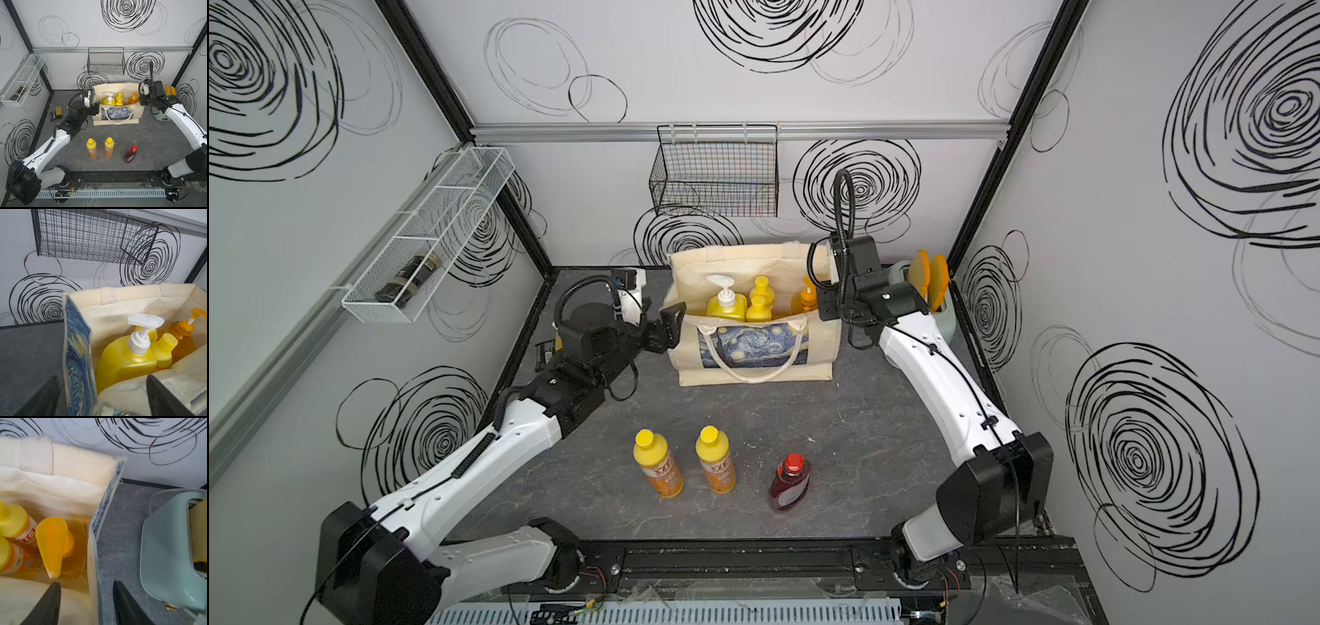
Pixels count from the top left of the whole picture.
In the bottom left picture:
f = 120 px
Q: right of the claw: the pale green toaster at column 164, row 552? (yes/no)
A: Yes
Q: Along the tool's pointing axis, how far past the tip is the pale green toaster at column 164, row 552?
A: About 0.134 metres.
